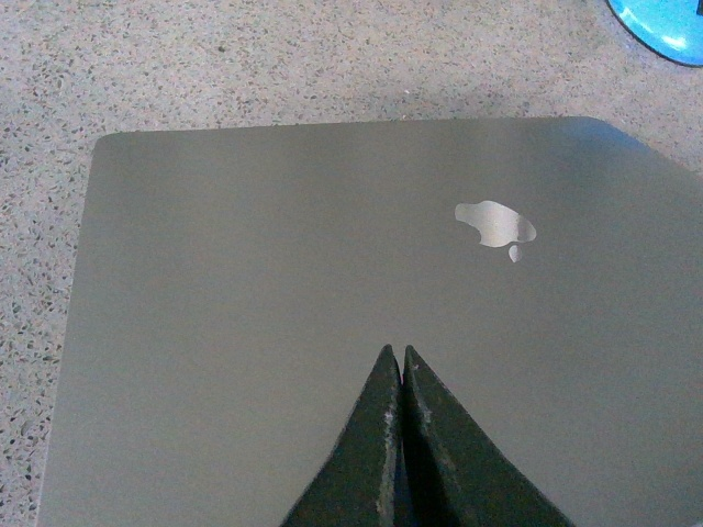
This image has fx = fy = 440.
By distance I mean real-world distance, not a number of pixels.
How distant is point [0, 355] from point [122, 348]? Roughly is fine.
4cm

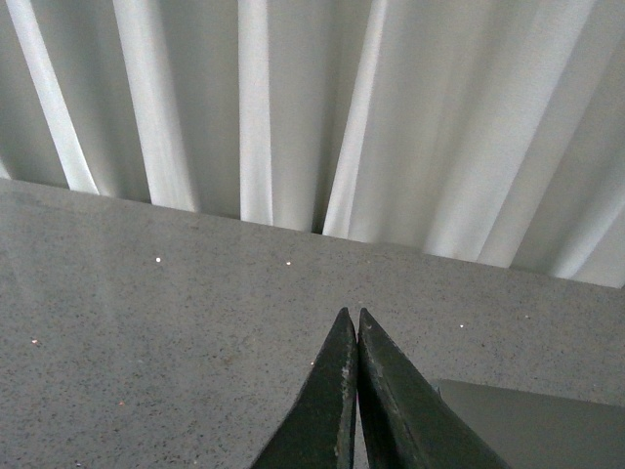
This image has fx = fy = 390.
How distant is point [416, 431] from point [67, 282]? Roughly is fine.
50cm

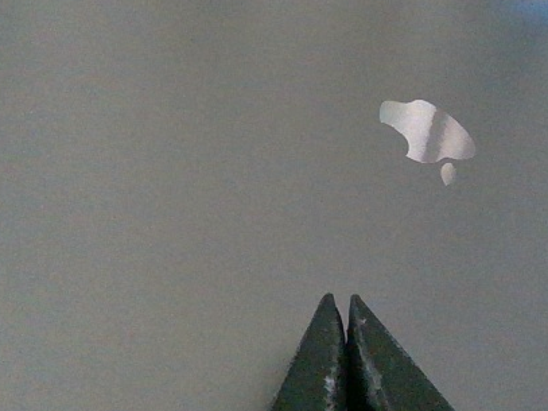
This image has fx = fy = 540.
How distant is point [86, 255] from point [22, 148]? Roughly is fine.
4cm

